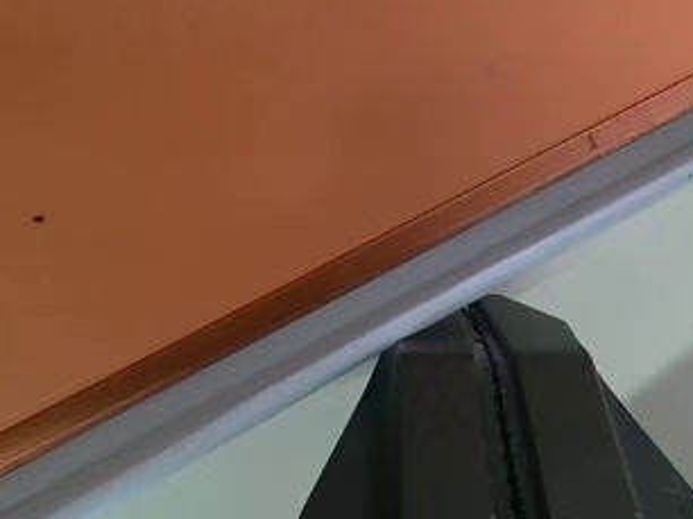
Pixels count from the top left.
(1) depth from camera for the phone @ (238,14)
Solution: I'd say 7.8 centimeters.
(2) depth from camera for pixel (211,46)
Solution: I'd say 7.8 centimeters.
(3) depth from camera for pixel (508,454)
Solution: I'd say 6.9 centimeters.
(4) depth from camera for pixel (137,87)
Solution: I'd say 7.7 centimeters.
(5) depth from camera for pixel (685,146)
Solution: I'd say 9.3 centimeters.
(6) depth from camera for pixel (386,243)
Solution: I'd say 8.4 centimeters.
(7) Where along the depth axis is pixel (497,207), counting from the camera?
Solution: About 8.7 centimeters.
